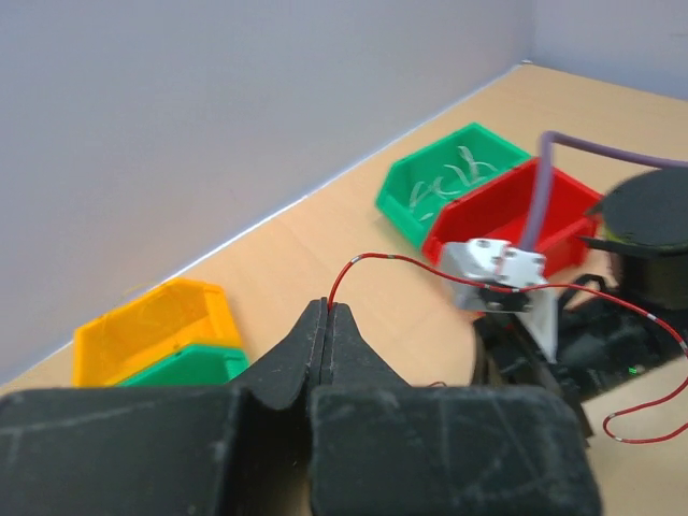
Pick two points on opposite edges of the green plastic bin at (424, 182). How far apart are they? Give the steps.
Actual size ≈ 18.3 cm
Opposite edges: (390, 219), (495, 133)
Size in pixels = sqrt((495 - 390)^2 + (219 - 133)^2) = 136 px
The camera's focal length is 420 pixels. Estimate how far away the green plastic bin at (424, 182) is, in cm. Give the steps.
Depth = focal length * actual size / size in pixels = 420 * 18.3 / 136 = 56.5 cm
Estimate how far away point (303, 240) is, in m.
0.64
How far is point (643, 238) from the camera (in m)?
0.20
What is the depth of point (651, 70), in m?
0.68
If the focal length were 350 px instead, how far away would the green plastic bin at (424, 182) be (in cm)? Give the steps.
Depth = focal length * actual size / size in pixels = 350 * 18.3 / 136 = 47.1 cm
